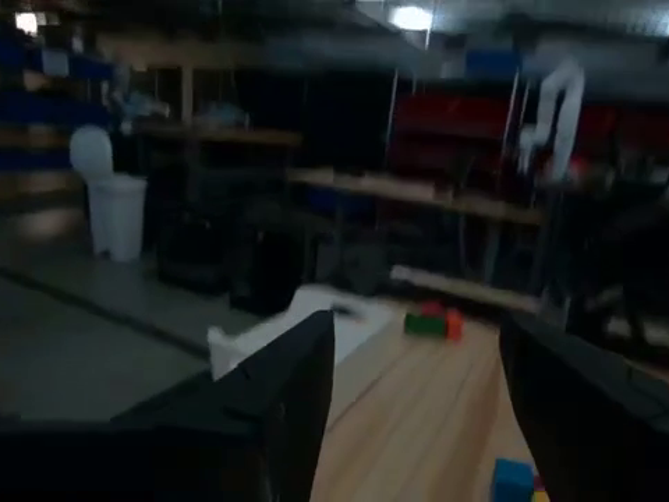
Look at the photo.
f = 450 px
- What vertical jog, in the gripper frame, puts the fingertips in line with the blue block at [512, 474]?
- down 25.0 cm
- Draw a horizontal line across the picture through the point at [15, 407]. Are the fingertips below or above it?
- above
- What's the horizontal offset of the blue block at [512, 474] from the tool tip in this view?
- right 10.1 cm
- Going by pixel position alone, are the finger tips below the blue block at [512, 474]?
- no
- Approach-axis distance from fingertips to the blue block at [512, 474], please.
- 19.8 cm
